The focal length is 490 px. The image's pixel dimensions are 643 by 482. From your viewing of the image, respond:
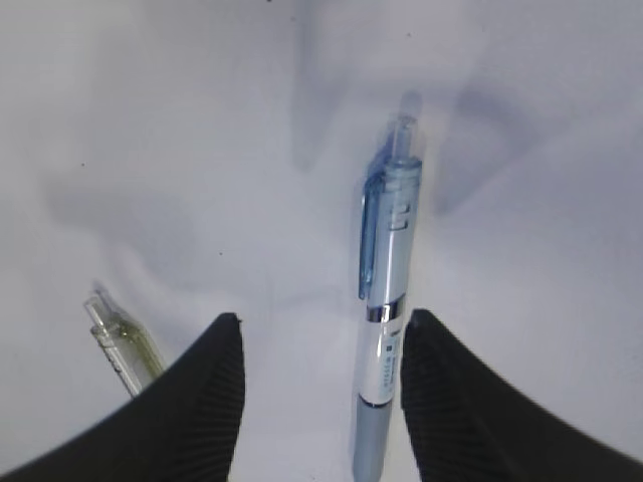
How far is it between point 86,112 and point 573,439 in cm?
16.4

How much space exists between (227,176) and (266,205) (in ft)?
0.052

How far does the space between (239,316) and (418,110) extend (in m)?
0.100

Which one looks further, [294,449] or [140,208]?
[294,449]

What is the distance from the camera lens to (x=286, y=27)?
0.445 feet

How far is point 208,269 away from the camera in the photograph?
178 millimetres

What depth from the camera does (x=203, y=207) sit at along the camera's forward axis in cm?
16.8

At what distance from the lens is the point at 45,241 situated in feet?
0.646

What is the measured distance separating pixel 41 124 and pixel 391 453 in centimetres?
17.5

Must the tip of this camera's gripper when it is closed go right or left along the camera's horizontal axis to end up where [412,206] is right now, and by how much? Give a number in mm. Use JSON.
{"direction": "right", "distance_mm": 27}

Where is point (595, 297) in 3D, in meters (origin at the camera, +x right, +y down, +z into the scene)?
(0.077, 0.022, 0.141)

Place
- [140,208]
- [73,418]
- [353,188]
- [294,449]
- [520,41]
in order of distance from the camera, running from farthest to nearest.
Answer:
[73,418]
[294,449]
[140,208]
[353,188]
[520,41]

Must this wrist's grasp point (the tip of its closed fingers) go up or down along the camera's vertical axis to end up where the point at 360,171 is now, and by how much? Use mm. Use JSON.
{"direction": "up", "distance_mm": 40}

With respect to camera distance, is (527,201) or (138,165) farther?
(138,165)

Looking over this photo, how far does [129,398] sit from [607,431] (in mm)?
188

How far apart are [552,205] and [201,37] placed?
0.109 meters

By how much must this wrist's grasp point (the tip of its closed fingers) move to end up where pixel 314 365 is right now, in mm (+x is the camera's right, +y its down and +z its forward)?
(-2, 27, 61)

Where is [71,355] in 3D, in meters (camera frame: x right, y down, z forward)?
(-0.112, 0.060, 0.221)

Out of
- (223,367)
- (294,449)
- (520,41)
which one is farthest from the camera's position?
(294,449)

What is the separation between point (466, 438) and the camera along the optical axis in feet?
0.245

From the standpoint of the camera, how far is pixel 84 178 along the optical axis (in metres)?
0.178

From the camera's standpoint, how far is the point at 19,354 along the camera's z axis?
9.14 inches

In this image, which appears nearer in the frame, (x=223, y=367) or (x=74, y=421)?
(x=223, y=367)

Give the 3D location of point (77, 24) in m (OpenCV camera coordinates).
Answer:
(-0.076, -0.061, 0.154)

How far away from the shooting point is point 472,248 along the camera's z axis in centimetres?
14.5

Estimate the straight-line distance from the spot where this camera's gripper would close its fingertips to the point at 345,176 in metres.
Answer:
0.048

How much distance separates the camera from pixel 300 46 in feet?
0.448
